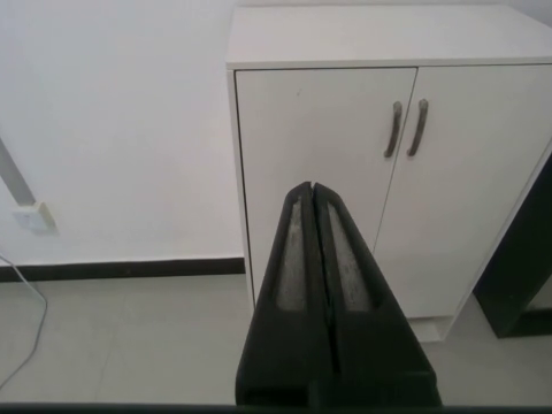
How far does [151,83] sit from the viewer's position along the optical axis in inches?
29.80

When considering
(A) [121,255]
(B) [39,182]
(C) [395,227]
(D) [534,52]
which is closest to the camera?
(D) [534,52]

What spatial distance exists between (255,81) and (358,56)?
5.18 inches

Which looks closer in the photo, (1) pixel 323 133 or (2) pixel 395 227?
(1) pixel 323 133

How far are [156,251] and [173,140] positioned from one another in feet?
1.22

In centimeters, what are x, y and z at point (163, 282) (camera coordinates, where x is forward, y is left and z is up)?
(111.7, 33.1, -22.2)

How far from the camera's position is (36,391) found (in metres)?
0.90

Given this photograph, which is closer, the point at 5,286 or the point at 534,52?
the point at 534,52

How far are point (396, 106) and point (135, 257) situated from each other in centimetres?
85.0

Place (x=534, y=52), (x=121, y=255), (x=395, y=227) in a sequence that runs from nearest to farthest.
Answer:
(x=534, y=52)
(x=395, y=227)
(x=121, y=255)

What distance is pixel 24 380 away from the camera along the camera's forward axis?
0.92 meters

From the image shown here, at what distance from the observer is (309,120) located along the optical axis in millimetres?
516

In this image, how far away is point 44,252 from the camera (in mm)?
1053

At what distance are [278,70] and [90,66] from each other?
45.8 centimetres

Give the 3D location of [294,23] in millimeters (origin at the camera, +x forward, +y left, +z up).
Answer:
(584, -29, 282)

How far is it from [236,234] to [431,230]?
0.53 metres

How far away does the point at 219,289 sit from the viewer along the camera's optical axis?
43.27 inches

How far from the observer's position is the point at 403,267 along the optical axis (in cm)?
75.7

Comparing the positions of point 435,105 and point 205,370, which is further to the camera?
point 205,370

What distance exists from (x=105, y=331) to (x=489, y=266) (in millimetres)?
1035

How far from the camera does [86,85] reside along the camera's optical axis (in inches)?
29.66

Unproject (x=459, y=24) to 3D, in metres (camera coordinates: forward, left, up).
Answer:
(0.587, -0.286, 0.284)

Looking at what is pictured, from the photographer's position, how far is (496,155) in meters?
0.58
